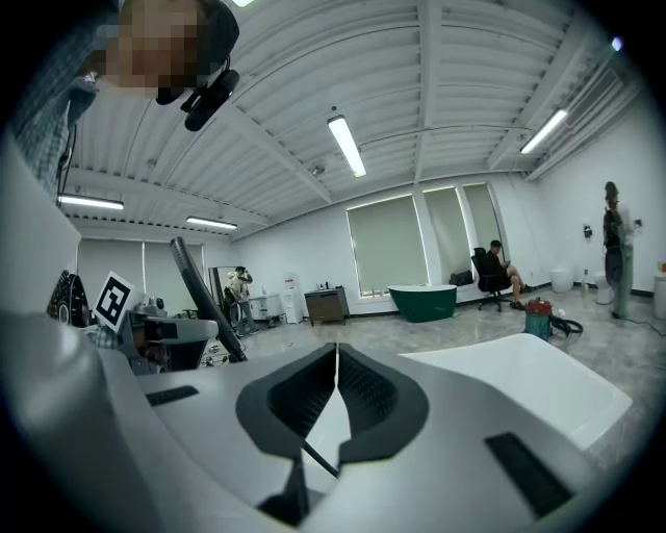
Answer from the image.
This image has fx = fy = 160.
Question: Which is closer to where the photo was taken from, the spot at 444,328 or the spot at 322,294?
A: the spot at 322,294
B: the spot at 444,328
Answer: B

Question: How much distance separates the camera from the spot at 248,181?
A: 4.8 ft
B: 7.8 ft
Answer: B

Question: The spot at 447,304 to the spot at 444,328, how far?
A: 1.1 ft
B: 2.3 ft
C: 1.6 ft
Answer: C

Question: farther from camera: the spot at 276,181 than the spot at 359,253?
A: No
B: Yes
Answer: A

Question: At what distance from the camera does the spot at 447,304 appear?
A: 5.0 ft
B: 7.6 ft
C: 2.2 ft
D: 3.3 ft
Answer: B

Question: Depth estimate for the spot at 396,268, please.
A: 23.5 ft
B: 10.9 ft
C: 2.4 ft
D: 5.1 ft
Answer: B

